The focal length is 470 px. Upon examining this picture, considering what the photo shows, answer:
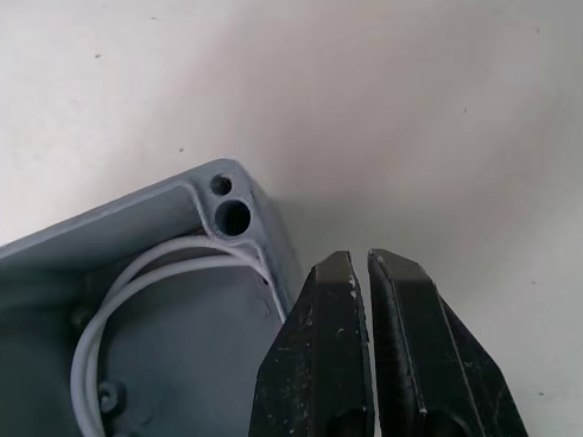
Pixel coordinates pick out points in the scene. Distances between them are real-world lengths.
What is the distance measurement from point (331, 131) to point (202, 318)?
2.55 inches

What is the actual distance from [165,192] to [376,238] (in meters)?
0.061

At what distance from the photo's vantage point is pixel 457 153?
13.2 cm

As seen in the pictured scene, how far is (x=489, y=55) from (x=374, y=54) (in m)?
0.033

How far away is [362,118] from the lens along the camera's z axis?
0.451 feet

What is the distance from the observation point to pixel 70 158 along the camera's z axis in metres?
0.153

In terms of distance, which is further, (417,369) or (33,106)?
(33,106)

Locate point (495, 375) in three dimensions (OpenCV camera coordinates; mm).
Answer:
(28, 22, 63)

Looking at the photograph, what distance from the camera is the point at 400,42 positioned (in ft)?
0.452

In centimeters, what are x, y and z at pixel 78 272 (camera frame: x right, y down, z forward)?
(-5.6, 1.4, 12.6)

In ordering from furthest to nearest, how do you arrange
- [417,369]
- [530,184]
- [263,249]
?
[530,184] → [263,249] → [417,369]

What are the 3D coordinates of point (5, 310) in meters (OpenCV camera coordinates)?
(-0.066, 0.021, 0.110)

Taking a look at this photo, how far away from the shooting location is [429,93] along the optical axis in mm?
135

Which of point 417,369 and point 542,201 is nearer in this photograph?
point 417,369

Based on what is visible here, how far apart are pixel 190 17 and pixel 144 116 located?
1.38 inches

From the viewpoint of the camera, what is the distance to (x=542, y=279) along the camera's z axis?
0.125m

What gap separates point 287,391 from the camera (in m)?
0.062

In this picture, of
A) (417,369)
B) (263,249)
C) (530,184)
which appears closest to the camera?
(417,369)

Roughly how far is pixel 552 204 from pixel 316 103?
73 millimetres

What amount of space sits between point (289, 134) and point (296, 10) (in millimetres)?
39

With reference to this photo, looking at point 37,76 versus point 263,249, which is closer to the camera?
point 263,249

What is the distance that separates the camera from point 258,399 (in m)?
0.062

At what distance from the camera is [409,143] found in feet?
0.441
